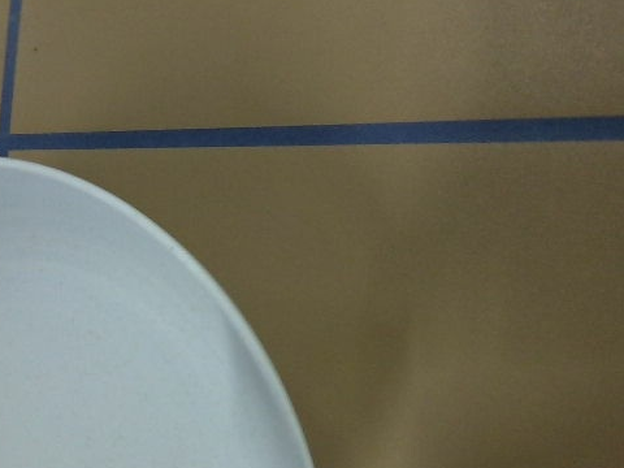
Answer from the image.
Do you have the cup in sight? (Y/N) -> N
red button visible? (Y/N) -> N
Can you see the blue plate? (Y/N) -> Y
